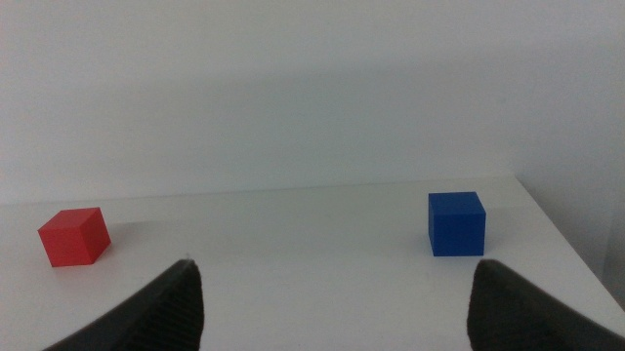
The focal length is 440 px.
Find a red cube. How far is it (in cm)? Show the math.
Location: (73, 237)
Edges: (66, 210), (84, 265)
Apparent span = sqrt((84 - 66)^2 + (265 - 210)^2) = 58 px
Real span ≈ 7.3 cm
Distance from the camera = focal length * real span / apparent span = 440 * 7.3 / 58 = 55.4 cm
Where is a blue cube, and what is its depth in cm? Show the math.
Location: (456, 223)
Edges: (457, 192), (457, 255)
Apparent span = 255 - 192 = 63 px
Real span ≈ 6.7 cm
Distance from the camera = focal length * real span / apparent span = 440 * 6.7 / 63 = 46.8 cm
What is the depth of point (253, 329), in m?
0.391
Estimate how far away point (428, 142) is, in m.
0.626
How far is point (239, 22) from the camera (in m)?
0.587
